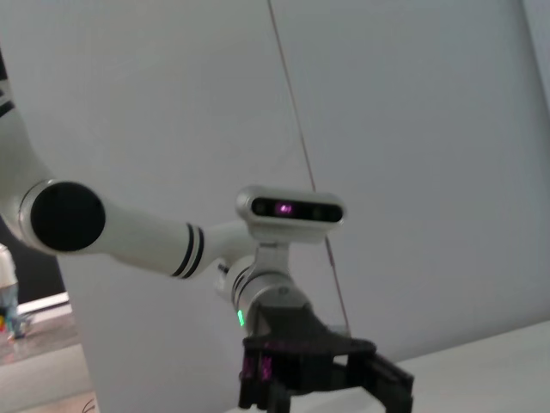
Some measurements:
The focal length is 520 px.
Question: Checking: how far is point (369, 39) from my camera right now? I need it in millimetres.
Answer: 697

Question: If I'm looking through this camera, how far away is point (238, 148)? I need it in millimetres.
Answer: 693

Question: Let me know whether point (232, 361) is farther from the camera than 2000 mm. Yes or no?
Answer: no

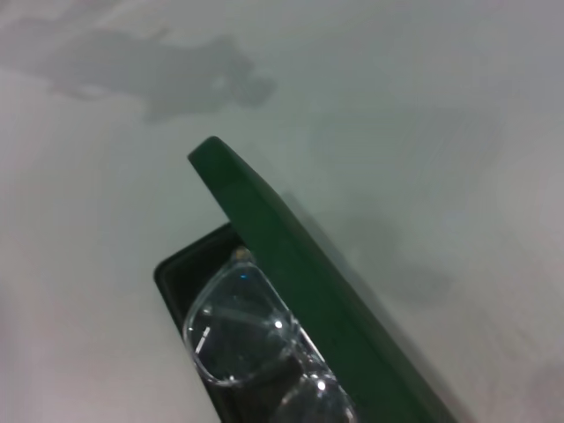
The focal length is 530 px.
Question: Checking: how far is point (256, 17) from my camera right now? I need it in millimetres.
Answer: 371

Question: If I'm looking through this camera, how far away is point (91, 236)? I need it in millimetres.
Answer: 300

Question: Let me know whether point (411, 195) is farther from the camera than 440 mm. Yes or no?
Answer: no

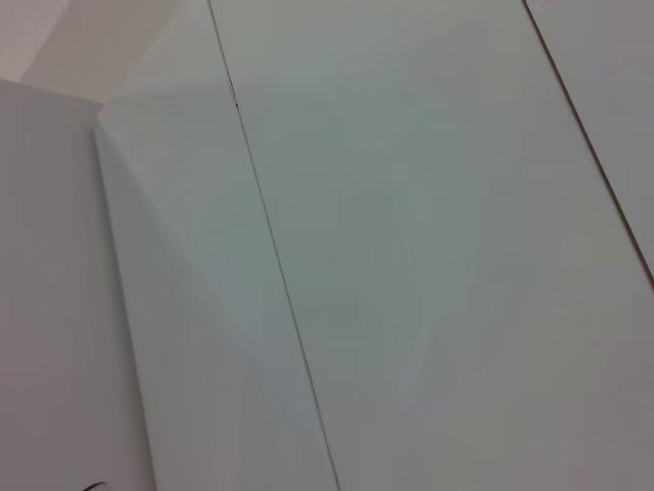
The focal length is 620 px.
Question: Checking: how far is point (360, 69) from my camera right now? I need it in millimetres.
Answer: 609

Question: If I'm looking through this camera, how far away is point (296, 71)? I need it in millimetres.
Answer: 676

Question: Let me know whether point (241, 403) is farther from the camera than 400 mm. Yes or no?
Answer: yes

